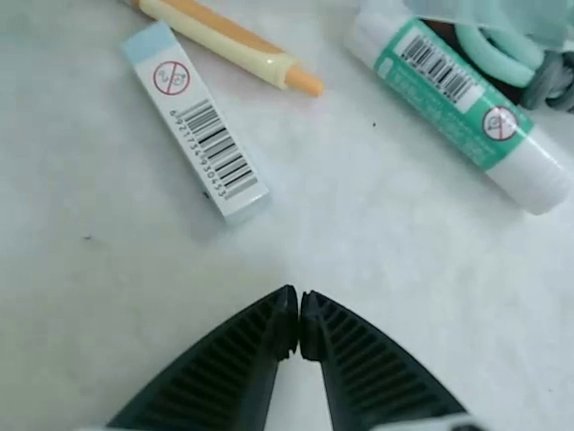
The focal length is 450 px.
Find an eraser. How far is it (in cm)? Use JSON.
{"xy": [194, 130], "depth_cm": 13.4}
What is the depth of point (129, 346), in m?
0.136
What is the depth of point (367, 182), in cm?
14.5
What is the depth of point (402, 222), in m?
0.144
